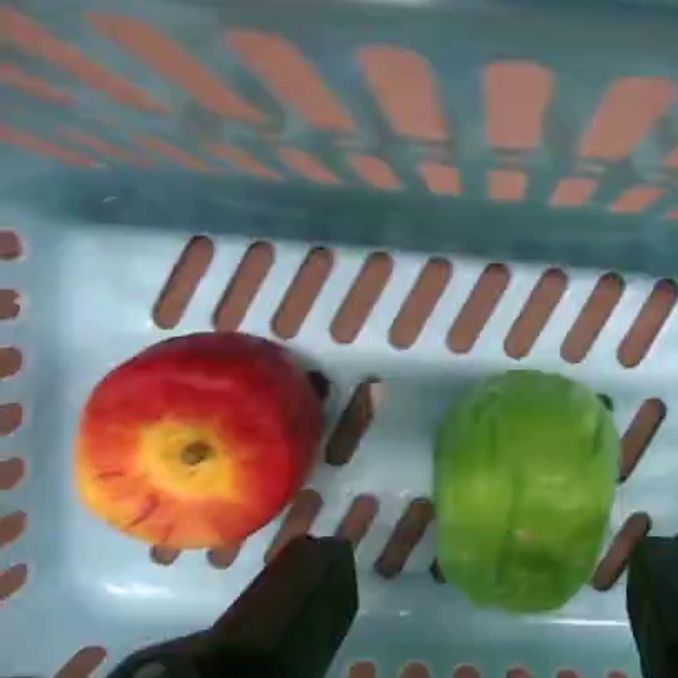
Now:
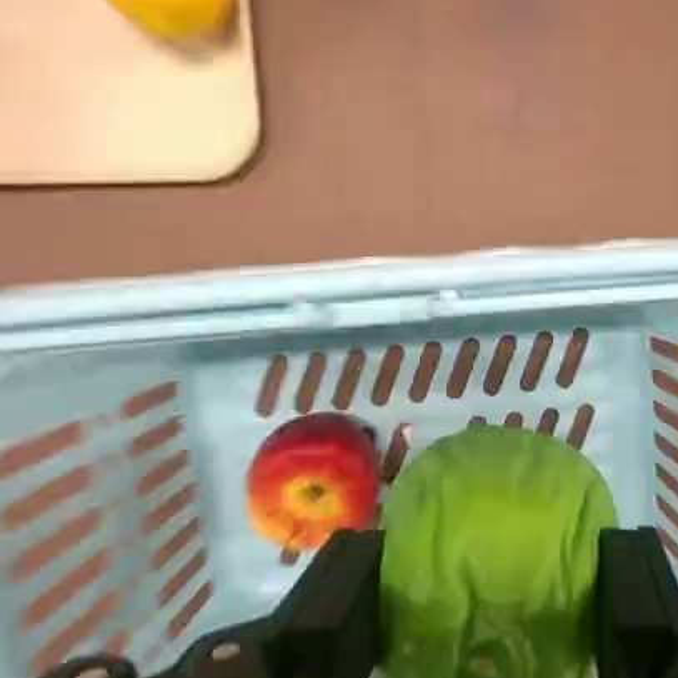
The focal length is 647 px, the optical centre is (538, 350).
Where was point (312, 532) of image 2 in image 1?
[180, 516]
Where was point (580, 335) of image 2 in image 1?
[666, 292]
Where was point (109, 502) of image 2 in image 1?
out of view
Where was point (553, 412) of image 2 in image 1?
[605, 400]
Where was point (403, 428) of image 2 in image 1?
[372, 386]
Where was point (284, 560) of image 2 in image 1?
[155, 555]
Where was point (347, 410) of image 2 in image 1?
[290, 340]
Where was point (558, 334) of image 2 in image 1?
[634, 282]
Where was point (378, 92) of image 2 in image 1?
out of view
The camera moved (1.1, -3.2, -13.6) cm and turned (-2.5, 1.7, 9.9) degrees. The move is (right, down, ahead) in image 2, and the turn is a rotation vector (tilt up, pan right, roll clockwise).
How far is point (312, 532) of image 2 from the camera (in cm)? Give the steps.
Match in image 1: (180, 516)
Lens distortion: small
Without the rotation = (180, 516) rotated by (2.5, -1.7, -9.9) degrees = (191, 549)
Parallax in x = 191 − 312 = -121 px
Pixels from centre = 191 − 538 = -347 px
Depth = (focal length × move right − pixels from centre × move ahead) ÷ parallax = (647 × 1.1 − (-347) × (-13.6)) ÷ (-121) = (711.7 − 4719.2) ÷ (-121) = -4007.5 ÷ (-121) = 33.1 cm
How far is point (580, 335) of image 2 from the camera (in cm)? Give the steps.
Match in image 1: (666, 292)
Lens distortion: small
Without the rotation = (666, 292) rotated by (2.5, -1.7, -9.9) degrees = (633, 244)
Parallax in y = 244 − 335 = -91 px
Pixels from centre = 244 − 350 = -106 px
Depth = (focal length × move down − pixels from centre × move ahead) ÷ parallax = (647 × (-3.2) − (-106) × (-13.6)) ÷ (-91) = (-2070.4 − 1441.6) ÷ (-91) = -3512 ÷ (-91) = 38.6 cm
